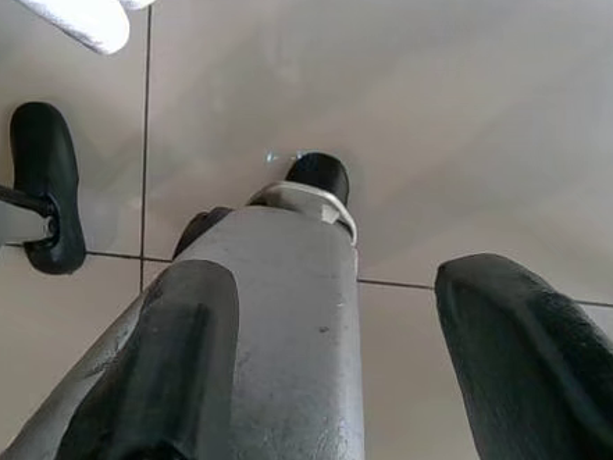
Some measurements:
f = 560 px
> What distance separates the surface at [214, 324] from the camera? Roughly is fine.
Around 0.08 m.
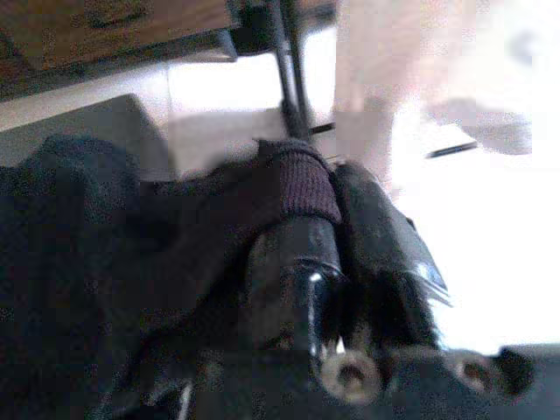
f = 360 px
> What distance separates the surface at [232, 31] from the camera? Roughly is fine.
Around 0.96 m.
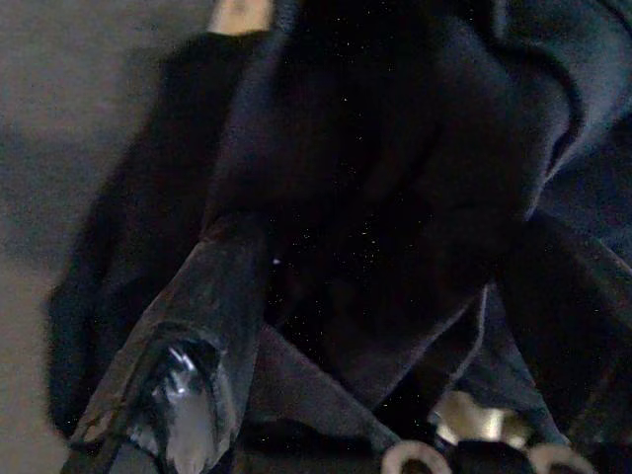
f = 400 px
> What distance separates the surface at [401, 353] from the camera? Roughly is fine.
Around 0.10 m.
